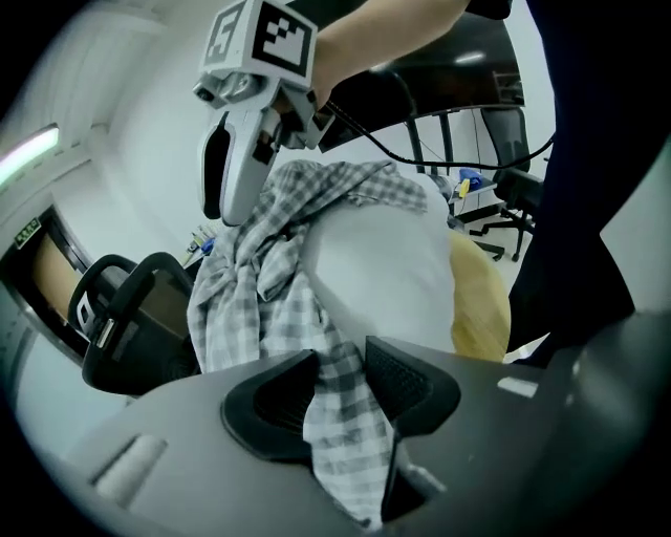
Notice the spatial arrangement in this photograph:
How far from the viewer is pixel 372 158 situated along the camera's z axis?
95.3 centimetres

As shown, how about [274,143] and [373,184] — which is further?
[373,184]

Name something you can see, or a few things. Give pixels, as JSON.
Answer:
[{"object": "checked cloth", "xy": [316, 316]}]

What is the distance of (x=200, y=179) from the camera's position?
0.382 ft

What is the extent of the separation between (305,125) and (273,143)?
0.113 ft

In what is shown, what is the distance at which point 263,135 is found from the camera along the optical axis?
0.341ft

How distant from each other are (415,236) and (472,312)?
201mm

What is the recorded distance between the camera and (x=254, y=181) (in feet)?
0.408

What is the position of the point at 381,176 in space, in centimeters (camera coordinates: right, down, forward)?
(6.2, -12.5, 20.5)

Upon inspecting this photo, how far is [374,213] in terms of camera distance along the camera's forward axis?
0.649ft

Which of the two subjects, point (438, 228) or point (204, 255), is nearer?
point (438, 228)

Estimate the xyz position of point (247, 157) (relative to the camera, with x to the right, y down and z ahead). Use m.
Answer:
(-0.071, -0.085, 0.102)

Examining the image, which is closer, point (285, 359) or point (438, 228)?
point (285, 359)

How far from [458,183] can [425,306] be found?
3.007ft

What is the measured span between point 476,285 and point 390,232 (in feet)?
0.805

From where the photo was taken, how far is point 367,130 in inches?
20.63

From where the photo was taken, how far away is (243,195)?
12.1 cm

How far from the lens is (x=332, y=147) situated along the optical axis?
573 mm
